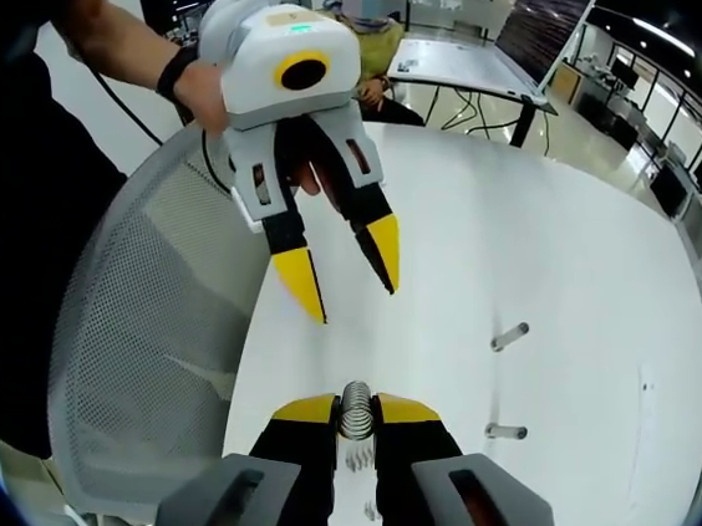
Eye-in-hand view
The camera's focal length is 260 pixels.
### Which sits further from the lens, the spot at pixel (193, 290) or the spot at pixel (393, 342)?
the spot at pixel (193, 290)

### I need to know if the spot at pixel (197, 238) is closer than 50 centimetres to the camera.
yep

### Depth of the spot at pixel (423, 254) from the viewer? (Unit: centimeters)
30.8 centimetres

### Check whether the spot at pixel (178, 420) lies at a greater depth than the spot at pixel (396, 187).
nope

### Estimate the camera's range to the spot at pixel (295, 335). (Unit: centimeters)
26.2 centimetres

